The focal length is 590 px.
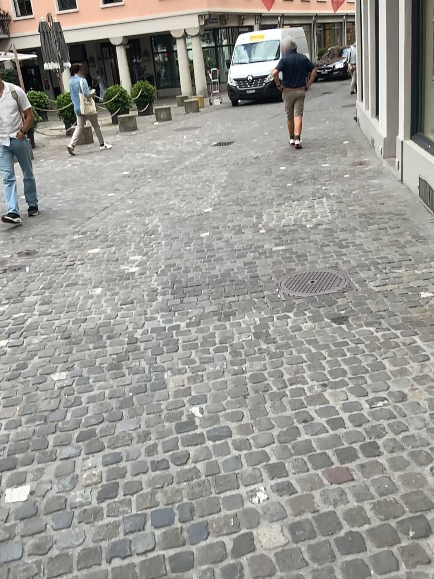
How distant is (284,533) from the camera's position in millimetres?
2075

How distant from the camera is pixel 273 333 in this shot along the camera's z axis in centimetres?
364

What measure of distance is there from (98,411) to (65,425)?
7.0 inches

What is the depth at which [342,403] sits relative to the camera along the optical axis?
2810 mm

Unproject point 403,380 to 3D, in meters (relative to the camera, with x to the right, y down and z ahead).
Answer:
(0.92, 0.45, 2.92)

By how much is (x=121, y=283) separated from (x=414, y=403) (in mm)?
2765

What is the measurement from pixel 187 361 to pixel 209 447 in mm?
883

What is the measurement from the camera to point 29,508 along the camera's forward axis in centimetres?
239

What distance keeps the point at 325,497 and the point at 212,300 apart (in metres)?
2.22

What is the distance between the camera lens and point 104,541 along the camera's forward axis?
2171 mm

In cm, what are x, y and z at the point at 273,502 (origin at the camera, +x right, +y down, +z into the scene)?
(21, 80, 223)

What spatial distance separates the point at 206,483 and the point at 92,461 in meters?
0.56

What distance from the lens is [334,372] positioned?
309 centimetres

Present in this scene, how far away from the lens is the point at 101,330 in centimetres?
401

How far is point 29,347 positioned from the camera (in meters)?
3.89

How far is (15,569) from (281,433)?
3.87 ft

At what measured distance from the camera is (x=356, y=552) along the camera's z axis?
1955 millimetres

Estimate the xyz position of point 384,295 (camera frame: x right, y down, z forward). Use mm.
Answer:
(1117, 36, 3934)
